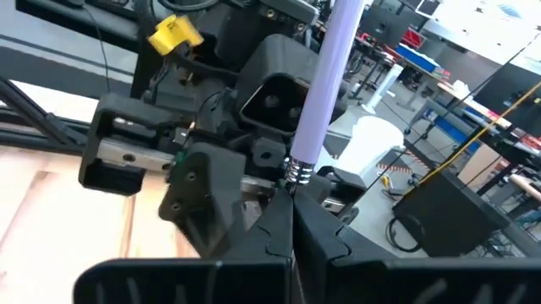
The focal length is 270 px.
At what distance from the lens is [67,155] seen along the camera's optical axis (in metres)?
0.447

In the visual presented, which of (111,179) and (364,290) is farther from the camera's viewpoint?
(111,179)

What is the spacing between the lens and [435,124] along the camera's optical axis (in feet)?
13.190

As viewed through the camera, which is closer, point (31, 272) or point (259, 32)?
point (259, 32)

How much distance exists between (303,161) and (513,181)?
2.673 meters

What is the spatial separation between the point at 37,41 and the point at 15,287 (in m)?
2.799

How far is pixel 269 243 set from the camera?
64 millimetres

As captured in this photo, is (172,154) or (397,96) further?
(397,96)

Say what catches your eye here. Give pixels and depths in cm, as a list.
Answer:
- lavender handle (325, 84): 10.0 cm

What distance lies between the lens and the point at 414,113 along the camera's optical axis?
16.636ft

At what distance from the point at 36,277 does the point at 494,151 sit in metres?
3.213

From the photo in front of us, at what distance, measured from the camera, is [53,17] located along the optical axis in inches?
28.97

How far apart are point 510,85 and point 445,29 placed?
9.681 feet

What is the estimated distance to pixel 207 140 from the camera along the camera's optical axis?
0.155 metres

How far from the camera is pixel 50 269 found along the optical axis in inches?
12.50

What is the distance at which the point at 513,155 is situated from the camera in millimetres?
2373

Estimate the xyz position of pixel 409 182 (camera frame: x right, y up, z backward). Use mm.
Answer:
(1597, -331, -3089)

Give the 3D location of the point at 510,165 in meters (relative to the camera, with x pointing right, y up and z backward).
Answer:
(2.157, -0.109, -2.410)
